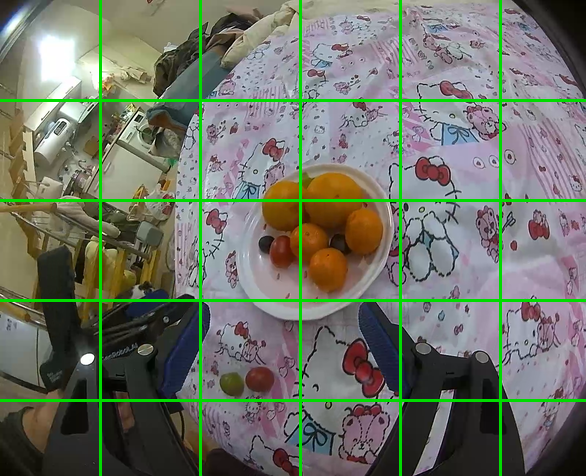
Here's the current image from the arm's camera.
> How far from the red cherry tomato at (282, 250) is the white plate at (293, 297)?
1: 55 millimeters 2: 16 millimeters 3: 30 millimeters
1
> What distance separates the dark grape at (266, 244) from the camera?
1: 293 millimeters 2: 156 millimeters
1
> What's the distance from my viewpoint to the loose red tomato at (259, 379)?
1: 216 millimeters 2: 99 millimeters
1
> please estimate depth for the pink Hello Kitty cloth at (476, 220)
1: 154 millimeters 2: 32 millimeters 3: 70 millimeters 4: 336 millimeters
1
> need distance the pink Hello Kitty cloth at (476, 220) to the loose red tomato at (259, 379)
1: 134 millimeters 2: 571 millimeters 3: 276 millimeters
3
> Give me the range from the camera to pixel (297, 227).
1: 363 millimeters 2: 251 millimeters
2
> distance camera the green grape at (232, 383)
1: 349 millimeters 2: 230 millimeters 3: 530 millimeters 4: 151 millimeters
2
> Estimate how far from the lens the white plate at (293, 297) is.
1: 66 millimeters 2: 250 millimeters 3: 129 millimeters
2
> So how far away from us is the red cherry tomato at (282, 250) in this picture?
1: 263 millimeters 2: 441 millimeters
1
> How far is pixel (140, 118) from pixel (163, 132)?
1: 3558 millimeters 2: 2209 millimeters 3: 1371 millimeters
2
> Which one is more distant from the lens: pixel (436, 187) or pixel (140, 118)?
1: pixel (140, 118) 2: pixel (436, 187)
1
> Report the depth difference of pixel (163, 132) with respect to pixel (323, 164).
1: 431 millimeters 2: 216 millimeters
1
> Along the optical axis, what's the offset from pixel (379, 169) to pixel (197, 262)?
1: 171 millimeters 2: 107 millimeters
2
